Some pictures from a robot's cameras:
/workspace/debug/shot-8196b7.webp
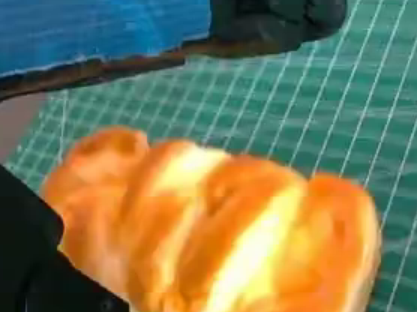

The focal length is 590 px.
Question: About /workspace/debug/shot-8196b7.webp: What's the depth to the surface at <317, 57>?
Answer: Seen from the camera, the surface at <317, 57> lies at a depth of 229mm.

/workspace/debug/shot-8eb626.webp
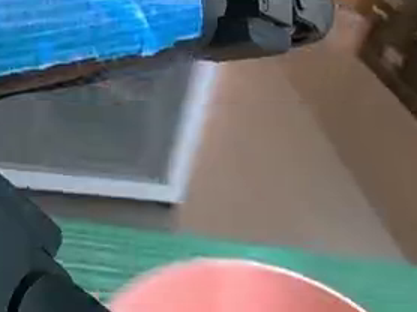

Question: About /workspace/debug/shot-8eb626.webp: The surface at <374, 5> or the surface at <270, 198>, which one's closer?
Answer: Of the two, the surface at <270, 198> and the surface at <374, 5>, the one nearest the camera is the surface at <270, 198>.

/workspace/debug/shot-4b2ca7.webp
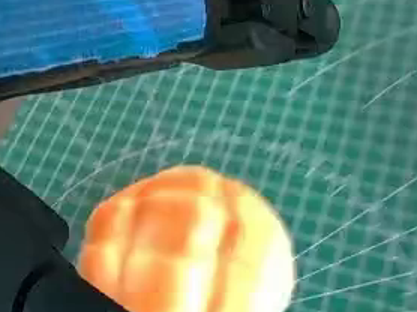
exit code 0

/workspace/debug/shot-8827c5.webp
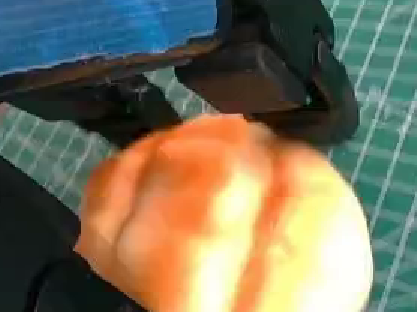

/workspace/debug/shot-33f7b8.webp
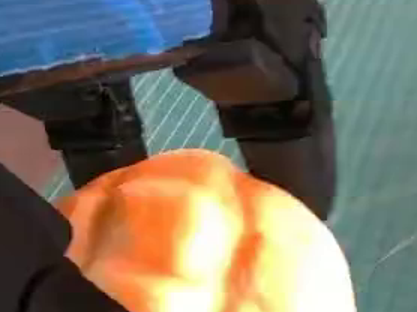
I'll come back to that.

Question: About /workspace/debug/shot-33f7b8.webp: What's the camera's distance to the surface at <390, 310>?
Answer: The surface at <390, 310> sits 230mm from the camera.

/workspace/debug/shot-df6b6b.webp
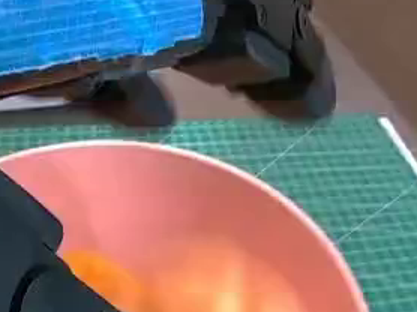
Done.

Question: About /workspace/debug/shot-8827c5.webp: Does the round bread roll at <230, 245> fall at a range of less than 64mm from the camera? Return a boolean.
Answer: False

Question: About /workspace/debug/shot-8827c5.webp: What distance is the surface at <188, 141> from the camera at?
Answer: The surface at <188, 141> has a depth from the camera of 146mm.

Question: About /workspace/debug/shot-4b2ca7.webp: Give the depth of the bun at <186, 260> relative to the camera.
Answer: The bun at <186, 260> has a depth from the camera of 196mm.

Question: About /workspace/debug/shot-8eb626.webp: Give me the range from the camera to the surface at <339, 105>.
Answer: From the lens, the surface at <339, 105> is about 2932mm away.

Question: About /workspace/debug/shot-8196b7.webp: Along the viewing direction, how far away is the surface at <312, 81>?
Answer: The depth of the surface at <312, 81> is 224mm.

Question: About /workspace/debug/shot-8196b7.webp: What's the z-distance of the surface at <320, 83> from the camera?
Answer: The z-distance from the camera to the surface at <320, 83> is 222mm.

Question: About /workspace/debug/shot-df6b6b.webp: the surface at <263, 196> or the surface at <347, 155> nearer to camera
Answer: Between the surface at <263, 196> and the surface at <347, 155>, the lens is nearest to the surface at <263, 196>.

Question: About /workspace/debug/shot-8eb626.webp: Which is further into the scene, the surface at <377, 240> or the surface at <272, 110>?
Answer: As for the surface at <377, 240> and the surface at <272, 110>, the farther away is the surface at <272, 110>.

